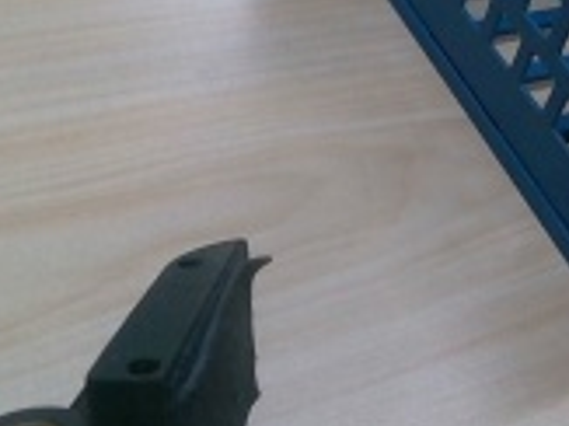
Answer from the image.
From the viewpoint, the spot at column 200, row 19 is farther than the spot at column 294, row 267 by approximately six centimetres.
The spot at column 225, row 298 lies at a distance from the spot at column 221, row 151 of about thirteen centimetres.
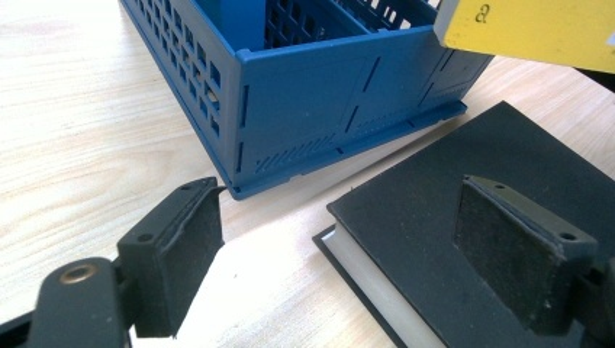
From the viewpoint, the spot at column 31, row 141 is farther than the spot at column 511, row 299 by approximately eleven centimetres.
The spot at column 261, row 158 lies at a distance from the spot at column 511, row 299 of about fourteen centimetres.
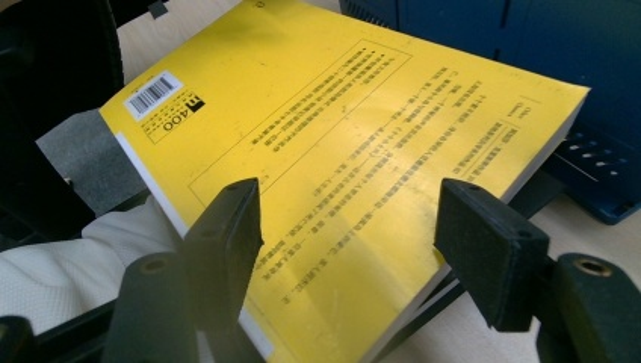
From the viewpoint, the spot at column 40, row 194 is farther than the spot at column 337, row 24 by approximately twenty centimetres.
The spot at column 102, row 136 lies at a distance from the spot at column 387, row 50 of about one hundred seventy-seven centimetres.
